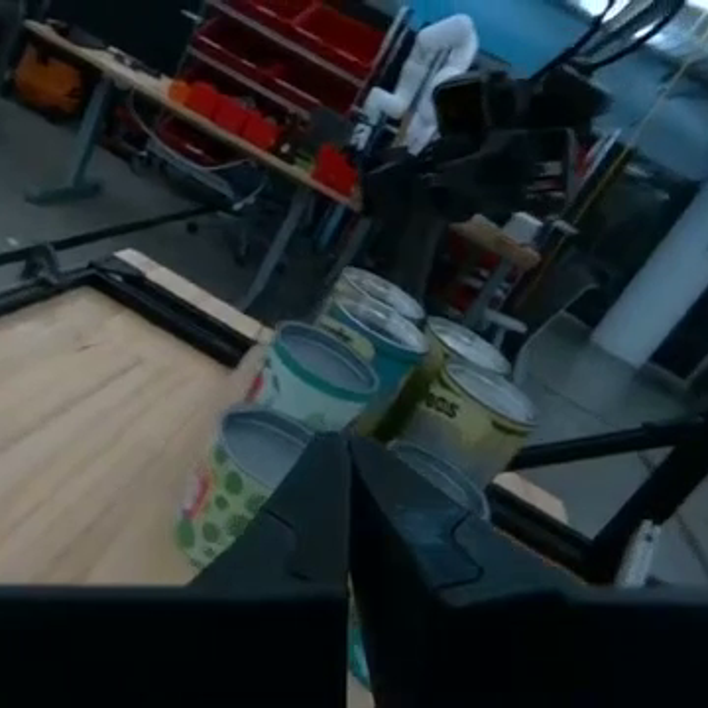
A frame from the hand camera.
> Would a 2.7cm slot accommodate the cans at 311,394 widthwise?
no
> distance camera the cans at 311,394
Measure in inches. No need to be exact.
Roughly 12in from the viewpoint.
